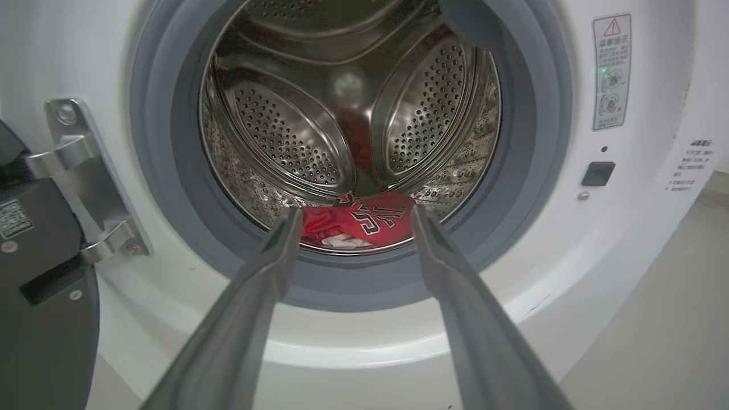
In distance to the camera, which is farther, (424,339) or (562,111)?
(424,339)

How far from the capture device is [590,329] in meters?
0.33

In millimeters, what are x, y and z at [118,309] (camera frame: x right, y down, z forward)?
(-242, 110, 268)

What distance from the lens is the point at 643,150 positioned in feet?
0.71

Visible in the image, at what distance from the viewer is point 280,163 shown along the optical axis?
636 millimetres

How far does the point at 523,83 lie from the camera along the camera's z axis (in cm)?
20.8

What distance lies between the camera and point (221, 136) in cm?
53.3

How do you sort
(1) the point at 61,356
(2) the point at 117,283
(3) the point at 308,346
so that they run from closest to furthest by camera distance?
(1) the point at 61,356, (2) the point at 117,283, (3) the point at 308,346

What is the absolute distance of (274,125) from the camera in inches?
23.48

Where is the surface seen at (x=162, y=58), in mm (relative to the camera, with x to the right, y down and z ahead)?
(-128, -89, 174)

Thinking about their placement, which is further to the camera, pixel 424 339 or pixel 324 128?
pixel 324 128

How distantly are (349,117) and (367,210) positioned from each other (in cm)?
22.9

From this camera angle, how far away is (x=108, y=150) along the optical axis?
0.673ft

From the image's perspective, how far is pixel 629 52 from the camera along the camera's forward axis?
0.18 meters

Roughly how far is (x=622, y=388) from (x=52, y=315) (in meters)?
0.84

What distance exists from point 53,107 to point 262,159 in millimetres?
441

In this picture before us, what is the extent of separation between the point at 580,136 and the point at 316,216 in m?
0.33

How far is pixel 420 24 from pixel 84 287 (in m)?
0.58

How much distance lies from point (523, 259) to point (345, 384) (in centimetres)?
27.2

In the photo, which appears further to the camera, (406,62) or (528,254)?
(406,62)

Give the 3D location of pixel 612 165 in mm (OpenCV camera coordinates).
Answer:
(210, -28, 228)

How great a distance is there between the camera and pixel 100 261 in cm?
23.8

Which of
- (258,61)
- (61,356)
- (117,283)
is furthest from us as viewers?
(258,61)
